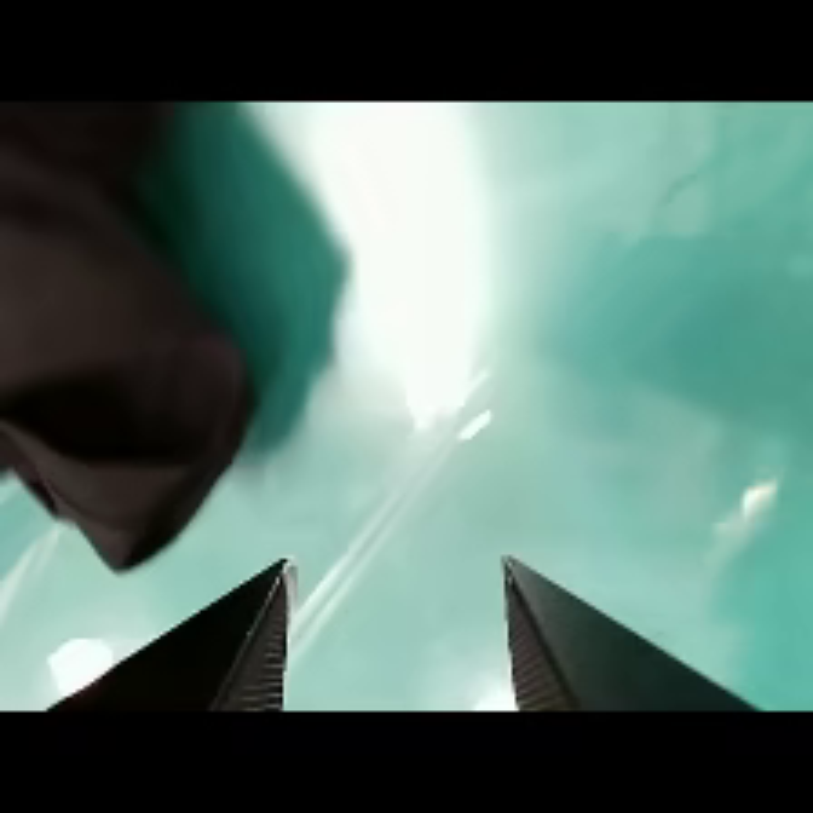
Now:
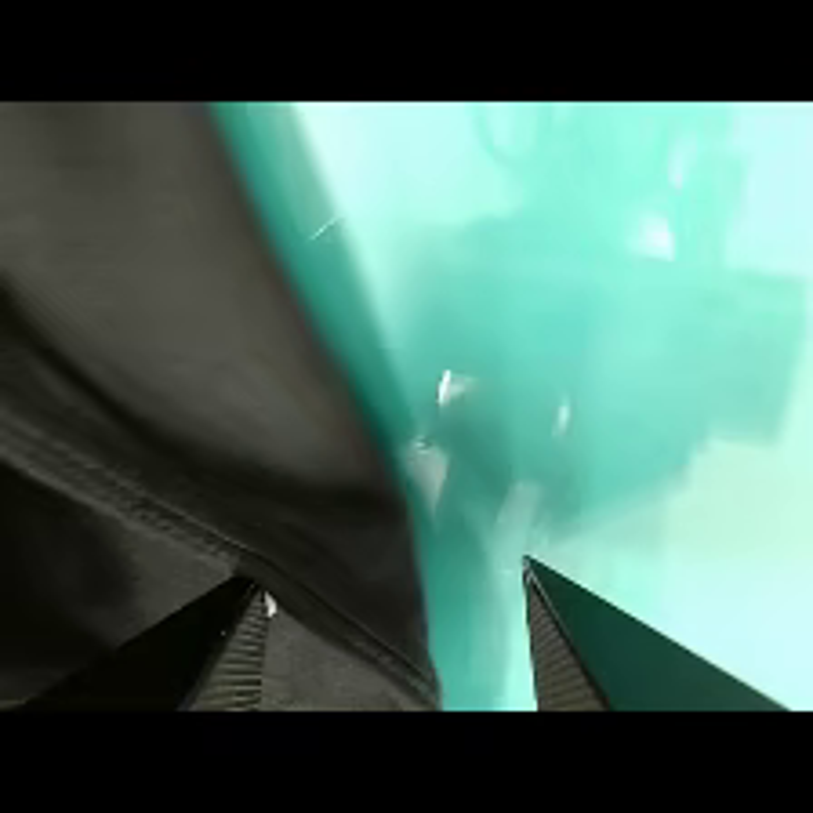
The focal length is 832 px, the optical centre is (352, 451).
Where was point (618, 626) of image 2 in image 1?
on the gripper
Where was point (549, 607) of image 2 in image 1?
on the gripper
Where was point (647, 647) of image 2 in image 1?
on the gripper
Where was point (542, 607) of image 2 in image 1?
on the gripper
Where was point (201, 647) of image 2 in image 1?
on the gripper
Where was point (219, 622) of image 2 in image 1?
on the gripper
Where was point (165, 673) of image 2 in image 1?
on the gripper
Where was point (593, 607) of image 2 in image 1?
on the gripper
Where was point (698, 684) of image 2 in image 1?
on the gripper
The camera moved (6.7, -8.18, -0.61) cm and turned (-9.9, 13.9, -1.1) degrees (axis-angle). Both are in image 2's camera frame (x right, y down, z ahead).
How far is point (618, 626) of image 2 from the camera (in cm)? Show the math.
In image 1: it moves with the camera, so can't triangulate
Estimated depth ≈ 12.8 cm
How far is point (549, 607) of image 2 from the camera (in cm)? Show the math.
In image 1: it moves with the camera, so can't triangulate
Estimated depth ≈ 14.2 cm
